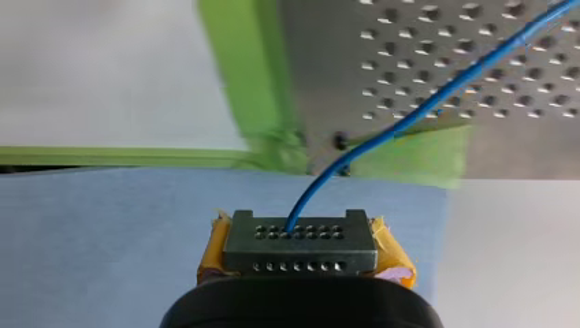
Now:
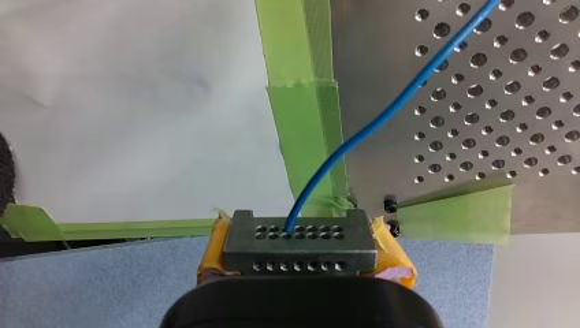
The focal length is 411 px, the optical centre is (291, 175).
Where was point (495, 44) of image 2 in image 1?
out of view
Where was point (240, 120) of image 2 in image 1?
[171, 38]
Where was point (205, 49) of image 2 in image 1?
out of view
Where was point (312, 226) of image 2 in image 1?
on the gripper
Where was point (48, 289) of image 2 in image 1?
out of view
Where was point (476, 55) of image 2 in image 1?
out of view
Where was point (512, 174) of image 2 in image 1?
[467, 113]
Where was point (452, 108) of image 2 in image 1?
[407, 35]
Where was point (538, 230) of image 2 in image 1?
[491, 174]
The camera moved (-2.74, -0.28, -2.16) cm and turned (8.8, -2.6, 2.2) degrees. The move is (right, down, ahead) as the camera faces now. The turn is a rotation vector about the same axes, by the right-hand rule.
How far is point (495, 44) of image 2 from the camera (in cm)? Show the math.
Same point in image 1: out of view, so can't triangulate
Estimated depth ~ 22.3 cm
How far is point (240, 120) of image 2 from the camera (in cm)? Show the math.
Same point in image 1: (171, 38)
Lens distortion: small
With the camera's turn undone = (171, 38) rotated by (-8.8, 2.6, -2.2) degrees = (191, 110)
Disparity in x = 191 - 240 = -49 px
Pixels from centre = 191 - 291 = -100 px
Depth = (focal length * move right - pixels from centre * move ahead) / disparity = (411 * (-2.74) - (-100) * (-2.16)) / (-49) = (-1126.14 - 216) / (-49) = -1342.14 / (-49) = 27.4 cm
